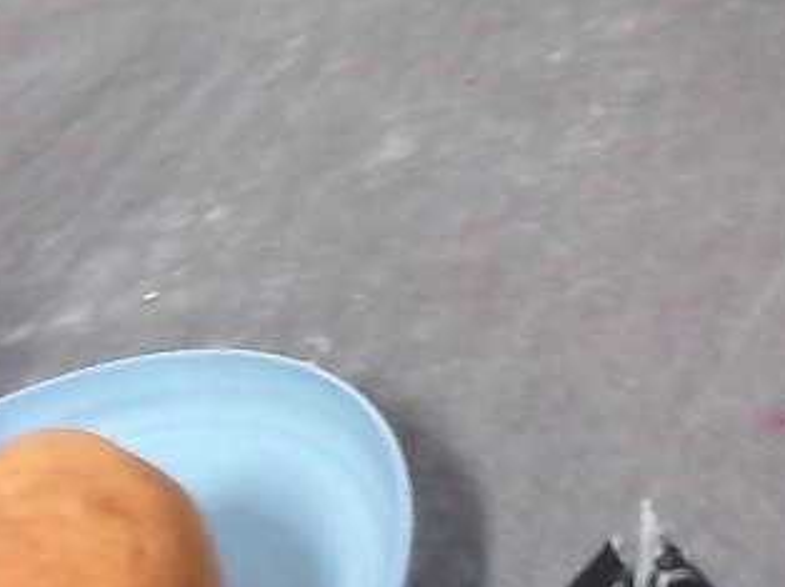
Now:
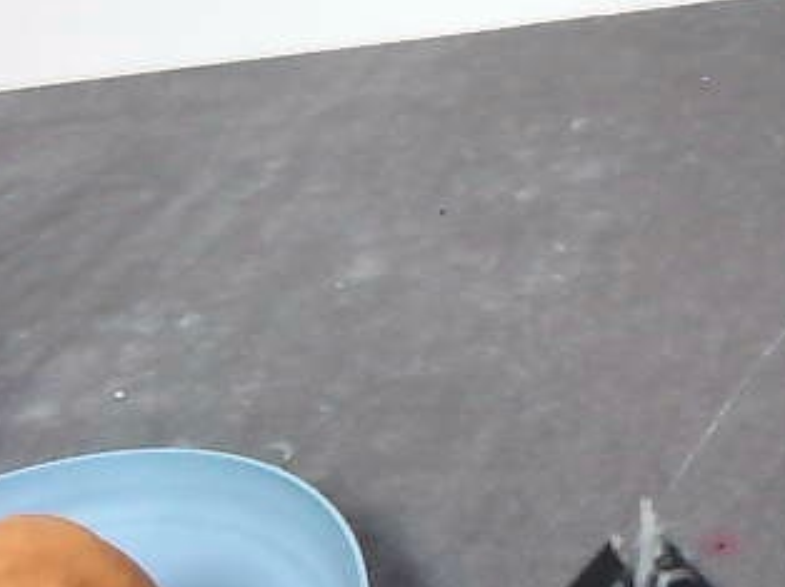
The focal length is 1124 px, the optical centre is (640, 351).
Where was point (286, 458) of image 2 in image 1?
[322, 352]
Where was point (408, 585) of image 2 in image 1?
[453, 479]
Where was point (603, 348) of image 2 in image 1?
[646, 216]
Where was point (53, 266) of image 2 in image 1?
[79, 165]
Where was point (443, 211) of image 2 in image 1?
[472, 80]
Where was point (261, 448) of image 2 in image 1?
[297, 343]
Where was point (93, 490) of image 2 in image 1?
[126, 396]
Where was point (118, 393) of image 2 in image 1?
[150, 294]
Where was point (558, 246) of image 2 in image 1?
[594, 109]
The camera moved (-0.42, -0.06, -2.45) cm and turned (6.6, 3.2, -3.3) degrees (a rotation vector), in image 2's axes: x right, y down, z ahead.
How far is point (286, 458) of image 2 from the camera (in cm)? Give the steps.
In image 1: (322, 352)
Lens distortion: small
Without the rotation = (322, 352) rotated by (-6.6, -3.2, 3.3) degrees = (248, 463)
Shift in x = 248 − 286 = -38 px
Pixels from centre = 248 − 640 = -392 px
Depth = (focal length × move right − pixels from centre × move ahead) / shift = (1124 × (-0.42) − (-392) × (-2.45)) / (-38) = (-472.08 − 960.4) / (-38) = -1432.48 / (-38) = 37.7 cm
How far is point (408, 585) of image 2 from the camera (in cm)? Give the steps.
In image 1: (453, 479)
Lens distortion: small
Without the rotation = (453, 479) rotated by (-6.6, -3.2, 3.3) degrees = (372, 601)
Shift in x = 372 − 408 = -36 px
Pixels from centre = 372 − 640 = -268 px
Depth = (focal length × move right − pixels from centre × move ahead) / shift = (1124 × (-0.42) − (-268) × (-2.45)) / (-36) = (-472.08 − 656.6) / (-36) = -1128.68 / (-36) = 31.4 cm
